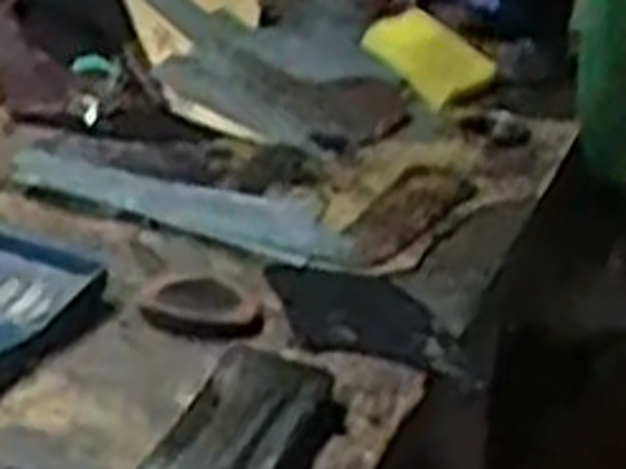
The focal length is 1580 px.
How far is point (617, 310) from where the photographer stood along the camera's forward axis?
3.482ft

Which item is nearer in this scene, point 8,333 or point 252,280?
point 8,333

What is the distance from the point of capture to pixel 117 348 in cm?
73.0

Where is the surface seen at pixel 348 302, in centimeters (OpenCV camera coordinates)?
(1.7, 3.4, 78.3)

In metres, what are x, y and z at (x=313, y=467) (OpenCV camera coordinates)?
(0.000, 0.096, 0.656)

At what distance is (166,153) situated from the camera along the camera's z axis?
957mm

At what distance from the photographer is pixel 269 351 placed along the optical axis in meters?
0.729

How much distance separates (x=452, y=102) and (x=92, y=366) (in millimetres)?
394

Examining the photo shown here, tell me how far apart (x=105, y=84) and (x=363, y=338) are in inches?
13.05

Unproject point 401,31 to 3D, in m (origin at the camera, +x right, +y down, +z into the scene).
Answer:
(0.057, -0.130, 1.017)

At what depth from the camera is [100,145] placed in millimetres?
946

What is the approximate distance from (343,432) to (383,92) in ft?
1.243

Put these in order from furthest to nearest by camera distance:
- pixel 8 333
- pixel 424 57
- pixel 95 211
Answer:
pixel 424 57 > pixel 95 211 > pixel 8 333

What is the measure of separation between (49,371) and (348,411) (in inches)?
5.30

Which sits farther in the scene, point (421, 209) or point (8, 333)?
point (421, 209)

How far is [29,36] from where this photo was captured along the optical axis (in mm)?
1028

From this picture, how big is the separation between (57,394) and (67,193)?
0.721 feet

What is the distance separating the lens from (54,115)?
0.959m

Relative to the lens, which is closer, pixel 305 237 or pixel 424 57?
pixel 305 237

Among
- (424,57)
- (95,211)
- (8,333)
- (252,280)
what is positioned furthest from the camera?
(424,57)

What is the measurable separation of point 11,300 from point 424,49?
1.219ft

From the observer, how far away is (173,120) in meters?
0.992

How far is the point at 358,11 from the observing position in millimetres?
1096
